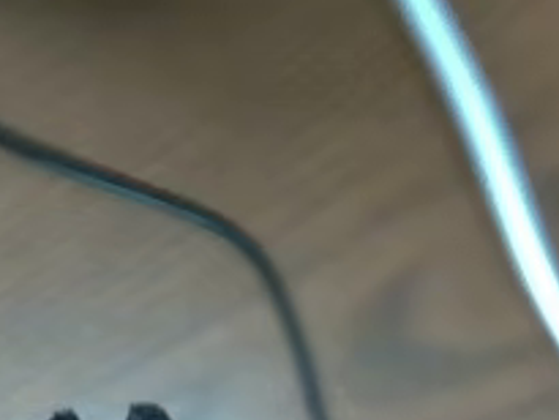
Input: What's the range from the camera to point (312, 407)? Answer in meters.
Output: It's roughly 0.284 meters from the lens.
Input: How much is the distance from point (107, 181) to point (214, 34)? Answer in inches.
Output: They're about 2.3 inches apart.
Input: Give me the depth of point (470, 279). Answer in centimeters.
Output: 29.2 centimeters.
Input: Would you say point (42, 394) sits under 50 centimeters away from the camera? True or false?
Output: True
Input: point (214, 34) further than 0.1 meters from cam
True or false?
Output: True
